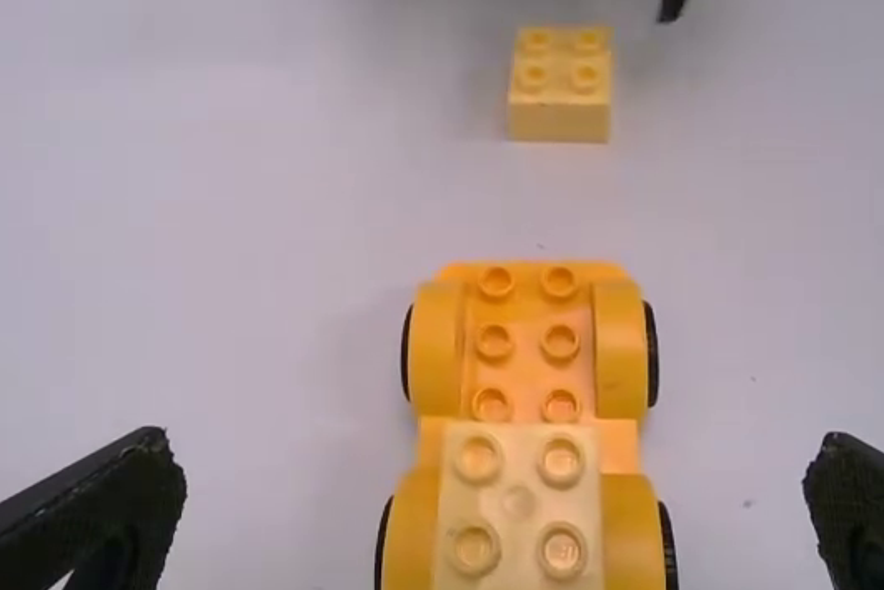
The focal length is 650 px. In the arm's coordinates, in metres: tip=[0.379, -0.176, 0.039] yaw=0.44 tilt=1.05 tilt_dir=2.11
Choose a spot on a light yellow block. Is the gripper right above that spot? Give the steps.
Light yellow block: at (518, 507)
Where the gripper would land: (523, 513)
Offset right in the image: about -0.001 m
Offset up in the image: about 0.002 m
Image right, in the arm's axes = (cos(yaw), sin(yaw)) = (cos(0.44), sin(0.44)) = (0.905, 0.426)
Image up, in the arm's axes = (-sin(yaw), cos(yaw)) = (-0.426, 0.905)
Move = offset right * image right + offset up * image up = -0.001 * (0.905, 0.426) + 0.002 * (-0.426, 0.905) = (-0.002, 0.001) m
Target = tip + move = (0.379, -0.176) + (-0.002, 0.001) = (0.377, -0.175) m
Length of the move = sqrt((-0.002)^2 + 0.001^2) = 0.002 m
Lined up (within 0.02 m)? 0.002 < 0.02, so yes
